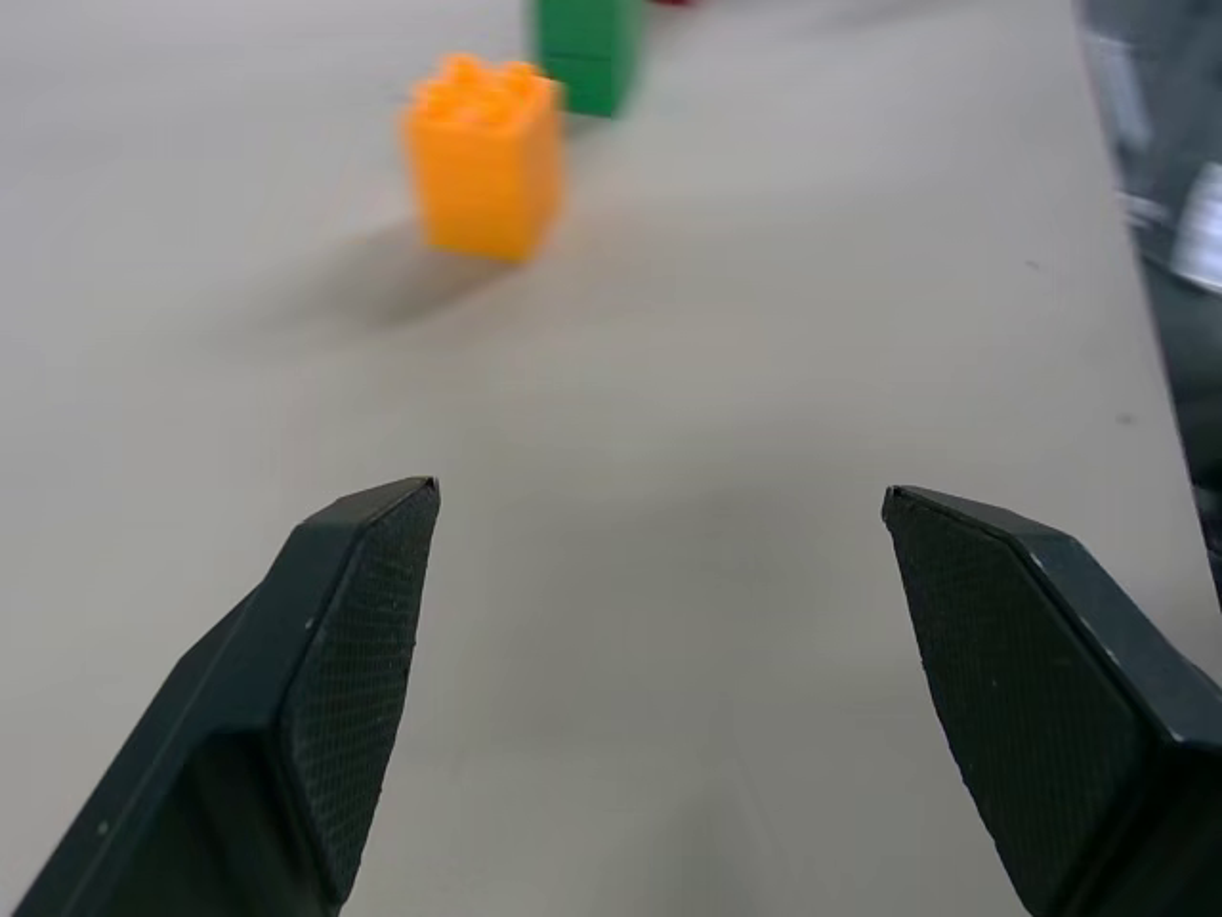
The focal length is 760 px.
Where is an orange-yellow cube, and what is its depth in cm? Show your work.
Pixel: (482, 125)
Opposite edges: (481, 62), (481, 255)
Apparent size = 255 - 62 = 193 px
True size ≈ 5.4 cm
Distance = focal length · true size / apparent size = 760 · 5.4 / 193 = 21.3 cm
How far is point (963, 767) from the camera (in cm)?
8.0
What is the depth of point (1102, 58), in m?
0.309
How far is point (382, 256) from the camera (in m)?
0.227
